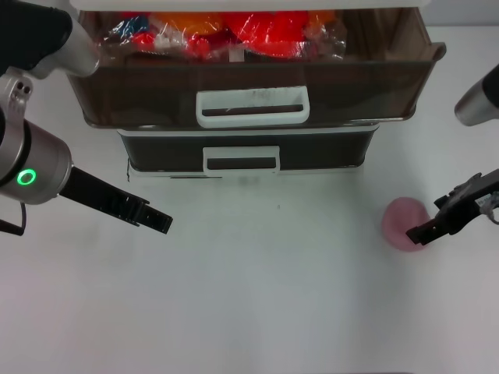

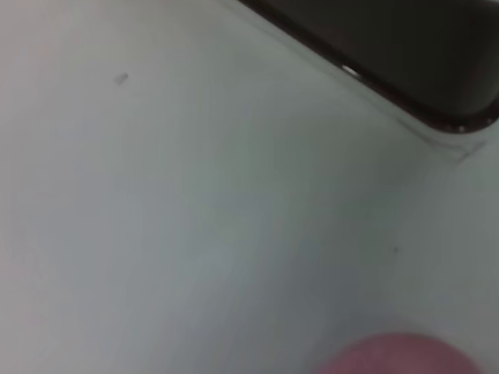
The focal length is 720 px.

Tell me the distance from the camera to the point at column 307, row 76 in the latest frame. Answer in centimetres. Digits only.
25.8
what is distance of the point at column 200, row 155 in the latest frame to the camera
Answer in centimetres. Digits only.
25.4
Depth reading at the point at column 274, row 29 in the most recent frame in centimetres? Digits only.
25.5
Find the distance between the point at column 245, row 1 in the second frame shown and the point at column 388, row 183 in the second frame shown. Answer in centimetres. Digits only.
8.0
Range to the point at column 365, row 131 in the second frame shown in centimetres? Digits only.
24.8
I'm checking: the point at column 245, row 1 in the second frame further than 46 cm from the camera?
nope
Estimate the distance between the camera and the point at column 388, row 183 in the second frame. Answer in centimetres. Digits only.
24.1
